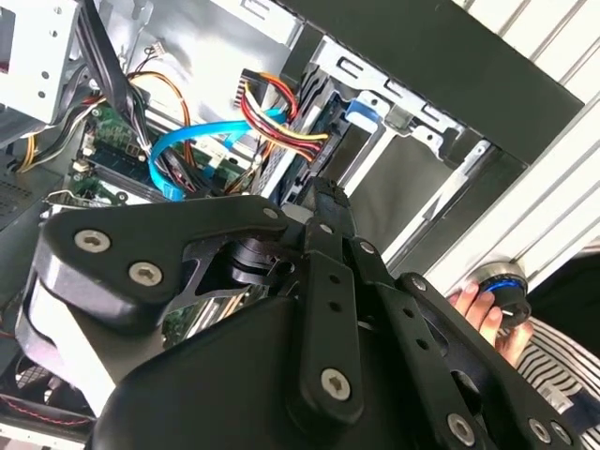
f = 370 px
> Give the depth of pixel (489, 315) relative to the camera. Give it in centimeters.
approx. 41.2cm
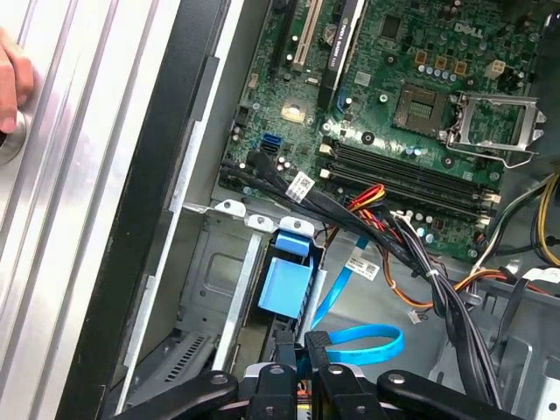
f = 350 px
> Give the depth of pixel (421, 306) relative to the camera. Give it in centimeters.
approx. 30.0cm
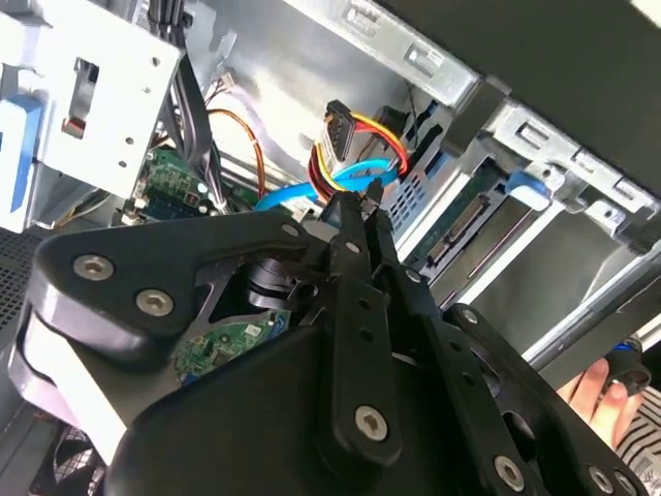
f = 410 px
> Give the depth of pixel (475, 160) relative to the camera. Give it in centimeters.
approx. 17.1cm
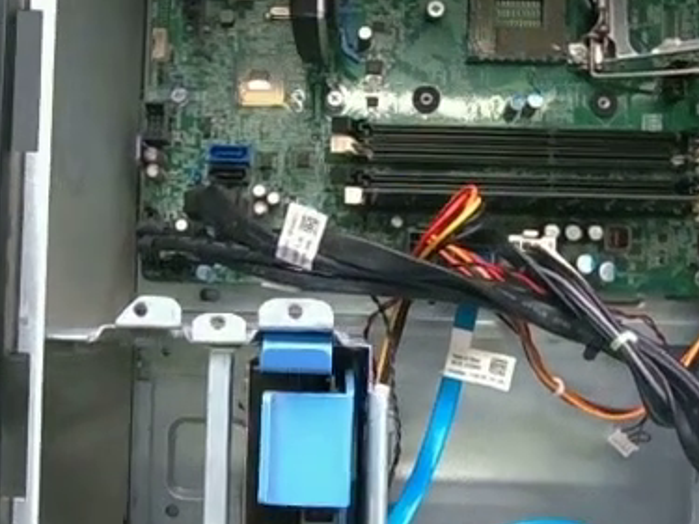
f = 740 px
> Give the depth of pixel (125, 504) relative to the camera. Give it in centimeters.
approx. 30.4cm
